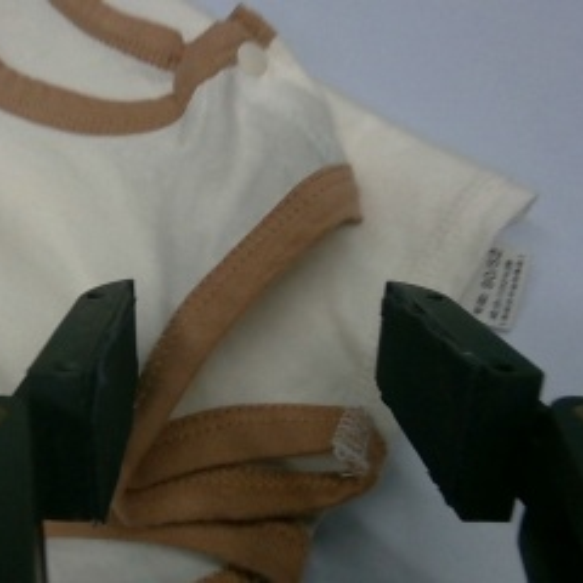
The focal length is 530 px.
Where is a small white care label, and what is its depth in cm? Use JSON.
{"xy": [494, 295], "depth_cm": 12.3}
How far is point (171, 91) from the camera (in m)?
0.153
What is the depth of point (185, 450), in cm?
9.7
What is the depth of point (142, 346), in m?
0.108
